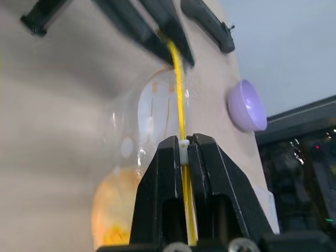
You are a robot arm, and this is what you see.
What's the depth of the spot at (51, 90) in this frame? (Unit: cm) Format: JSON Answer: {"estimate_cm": 19.5}
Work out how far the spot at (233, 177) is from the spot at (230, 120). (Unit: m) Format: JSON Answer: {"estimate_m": 0.431}
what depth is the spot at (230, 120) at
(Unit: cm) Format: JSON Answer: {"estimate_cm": 47.5}
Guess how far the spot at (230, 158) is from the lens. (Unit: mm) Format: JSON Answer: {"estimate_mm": 72}
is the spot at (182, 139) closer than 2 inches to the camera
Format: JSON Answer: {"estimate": false}
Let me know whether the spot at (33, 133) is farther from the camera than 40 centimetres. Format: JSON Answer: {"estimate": false}
